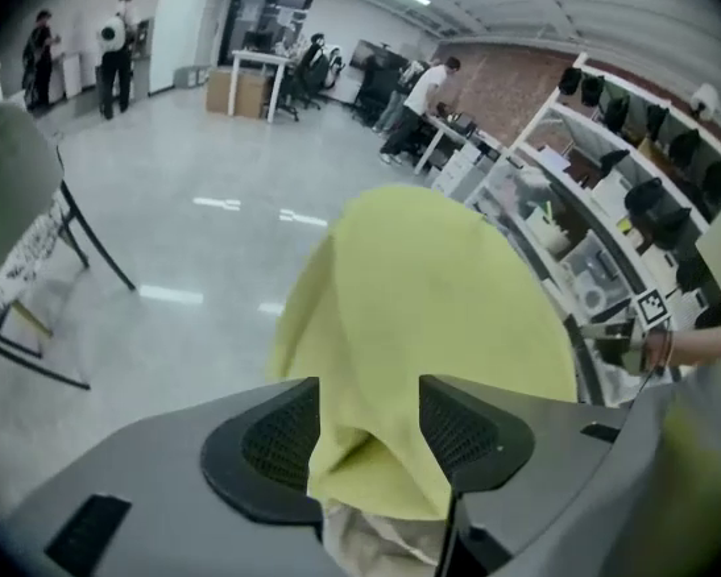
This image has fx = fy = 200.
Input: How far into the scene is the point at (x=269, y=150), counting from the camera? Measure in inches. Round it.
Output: Around 56 inches.
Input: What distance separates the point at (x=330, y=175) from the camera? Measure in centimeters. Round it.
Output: Around 152 centimeters.
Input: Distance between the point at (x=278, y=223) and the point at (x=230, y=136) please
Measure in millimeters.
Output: Around 1284 millimeters.
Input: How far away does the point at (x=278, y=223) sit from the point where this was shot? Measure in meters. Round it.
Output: Around 1.02 meters.
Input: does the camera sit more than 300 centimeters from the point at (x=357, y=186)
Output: Nope.
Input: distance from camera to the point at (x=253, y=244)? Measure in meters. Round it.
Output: Around 0.89 meters.
